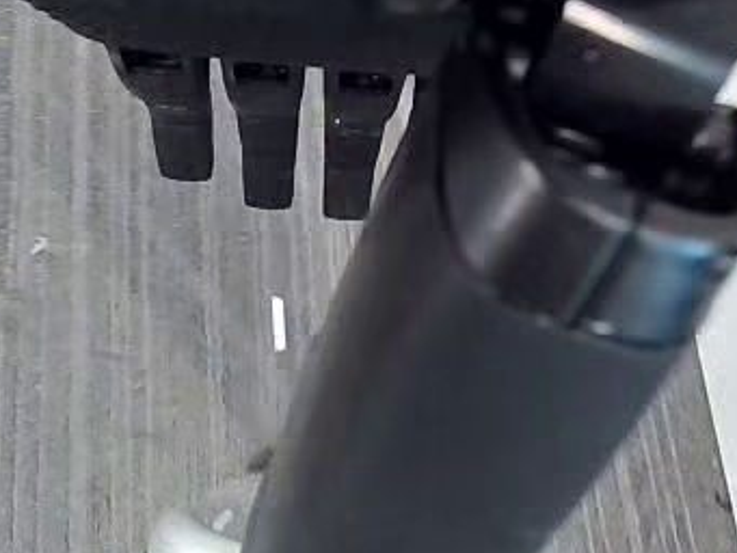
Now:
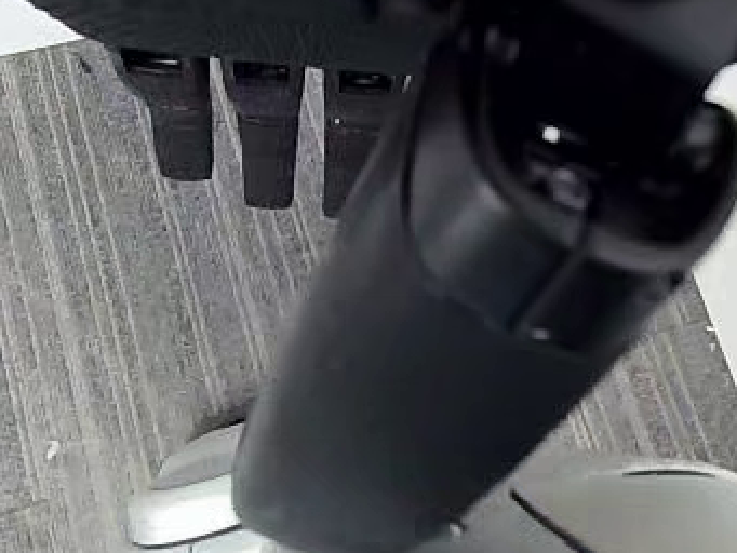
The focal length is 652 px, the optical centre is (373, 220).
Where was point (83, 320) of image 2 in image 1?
[96, 135]
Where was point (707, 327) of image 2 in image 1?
hidden
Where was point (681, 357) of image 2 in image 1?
hidden
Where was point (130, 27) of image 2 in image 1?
on the gripper
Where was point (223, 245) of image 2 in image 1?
hidden
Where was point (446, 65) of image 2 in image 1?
on the gripper
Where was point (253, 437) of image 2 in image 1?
on the gripper
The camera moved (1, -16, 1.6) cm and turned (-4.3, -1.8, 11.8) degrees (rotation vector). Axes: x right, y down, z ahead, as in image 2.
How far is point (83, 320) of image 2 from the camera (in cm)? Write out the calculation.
Match in image 1: (96, 135)
Lens distortion: small
Without the rotation = (96, 135) rotated by (4.3, 1.8, -11.8) degrees = (101, 143)
Shift in y = 143 - 320 = -177 px
Pixels from centre = 143 - 220 = -77 px
Depth = (focal length · move down - pixels from centre · move ahead) / shift = (652 · (-16) - (-77) · 1.6) / (-177) = (-10432 - (-123.2)) / (-177) = -10308.8 / (-177) = 58.2 cm
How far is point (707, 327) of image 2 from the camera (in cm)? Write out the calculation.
Match in image 1: hidden, so can't triangulate
Depth ≈ 64.7 cm
